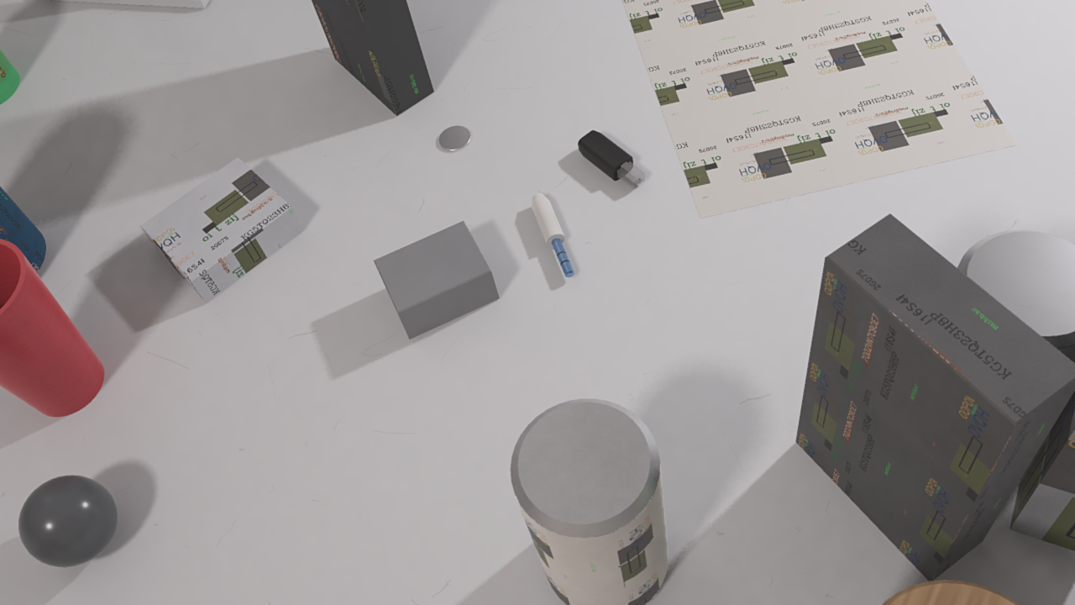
depth check: the ball at [68, 521] vs point [895, 241], which is farther
Options: point [895, 241] | the ball at [68, 521]
Answer: the ball at [68, 521]
Can you measure point [878, 259] to the coin at [454, 138]?
Options: 38 cm | 23 cm
Answer: 38 cm
closer one? point [97, 486] / the coin at [454, 138]
Options: point [97, 486] | the coin at [454, 138]
Answer: point [97, 486]
how far away is point [705, 405] from the camera in this shot
Options: 251 cm | 121 cm | 58 cm | 28 cm
Answer: 58 cm
What's the depth of the plug at [610, 158] in this frame?
Options: 17 cm | 34 cm | 68 cm | 9 cm
Answer: 68 cm
